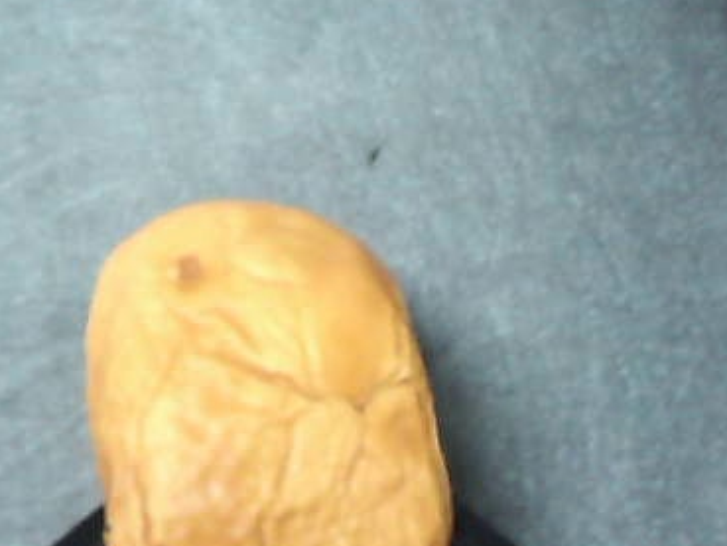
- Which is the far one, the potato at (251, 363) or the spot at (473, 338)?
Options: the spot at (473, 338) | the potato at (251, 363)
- the spot at (473, 338)
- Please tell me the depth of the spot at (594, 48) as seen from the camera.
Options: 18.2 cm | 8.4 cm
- 18.2 cm
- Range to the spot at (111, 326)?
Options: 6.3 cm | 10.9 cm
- 10.9 cm
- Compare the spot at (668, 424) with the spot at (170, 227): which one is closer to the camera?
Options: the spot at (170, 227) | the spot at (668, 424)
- the spot at (170, 227)
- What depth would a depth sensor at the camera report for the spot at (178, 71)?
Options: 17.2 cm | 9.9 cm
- 17.2 cm
